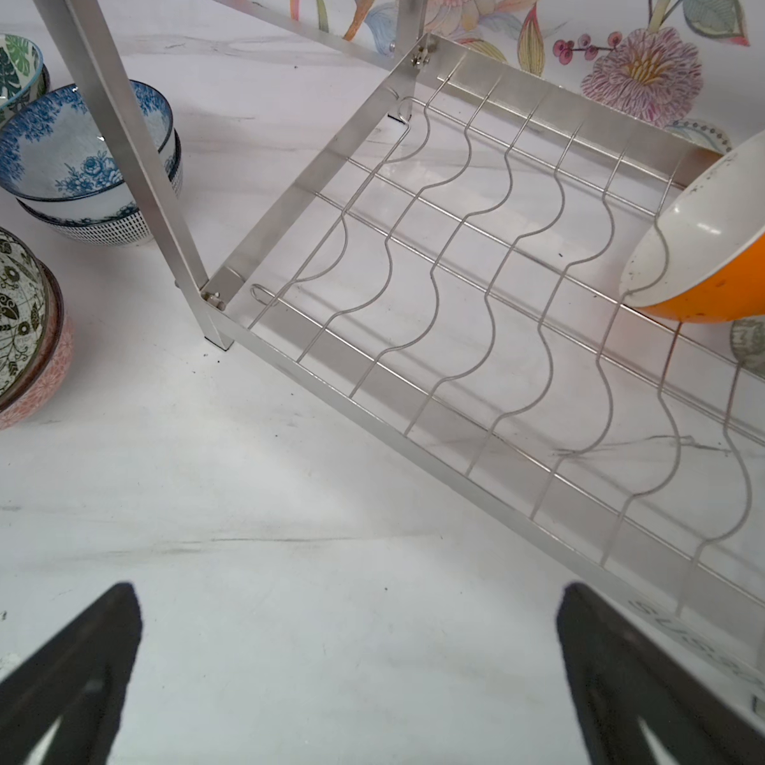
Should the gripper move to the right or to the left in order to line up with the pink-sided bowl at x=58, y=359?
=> left
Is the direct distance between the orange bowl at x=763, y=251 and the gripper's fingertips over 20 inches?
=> no
